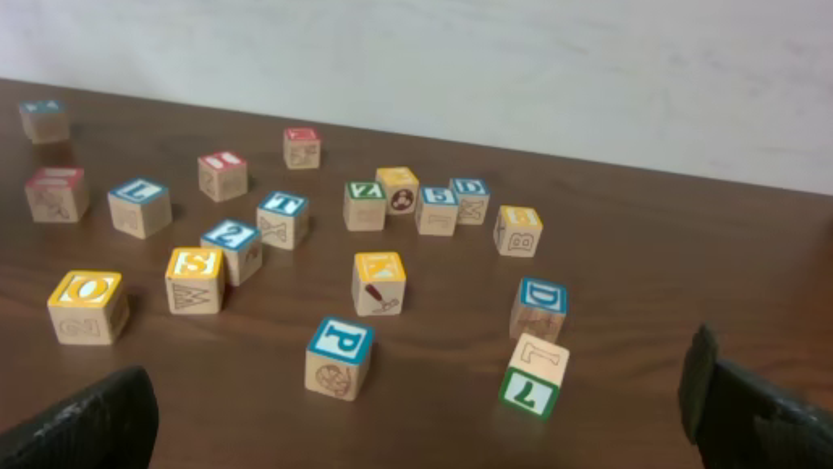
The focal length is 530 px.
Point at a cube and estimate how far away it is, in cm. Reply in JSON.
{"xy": [343, 338], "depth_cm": 28.7}
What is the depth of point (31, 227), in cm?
37.5
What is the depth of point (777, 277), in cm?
46.8
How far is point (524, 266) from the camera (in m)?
0.426
